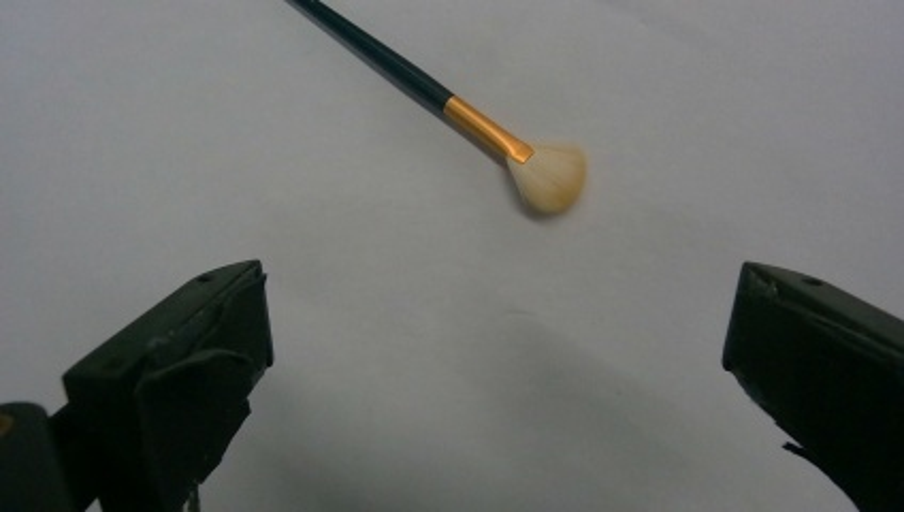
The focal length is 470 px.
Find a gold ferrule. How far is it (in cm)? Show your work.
Pixel: (470, 118)
Edge pixels: (446, 103), (527, 159)
Size in the image = √((527 − 446)² + (159 − 103)²) = 98 px
Real size ≈ 3.5 cm
Distance = focal length × real size ÷ size in the image = 470 × 3.5 ÷ 98 = 16.8 cm
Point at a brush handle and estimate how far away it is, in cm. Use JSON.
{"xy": [412, 80], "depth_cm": 16.9}
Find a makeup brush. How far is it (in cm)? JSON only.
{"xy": [546, 167], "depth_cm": 15.4}
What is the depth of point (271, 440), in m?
0.137
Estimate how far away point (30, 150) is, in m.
0.171
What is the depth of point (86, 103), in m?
0.176
